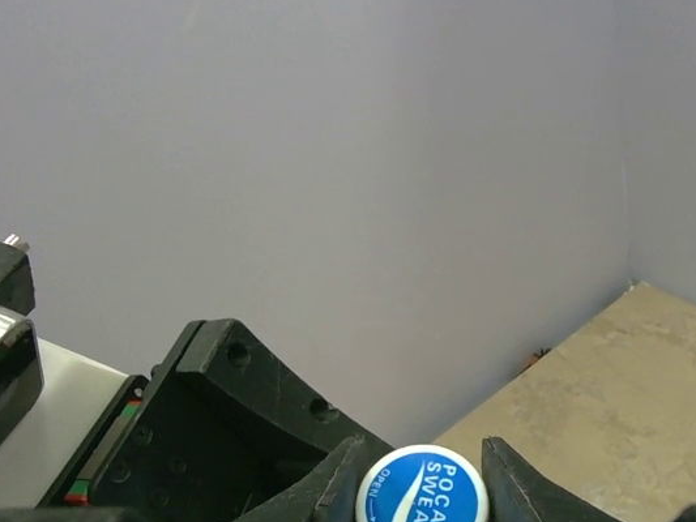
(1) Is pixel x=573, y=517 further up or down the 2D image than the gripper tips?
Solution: down
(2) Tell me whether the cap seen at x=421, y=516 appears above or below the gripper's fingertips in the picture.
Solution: below
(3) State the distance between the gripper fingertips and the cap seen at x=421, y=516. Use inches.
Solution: approx 1.0 inches
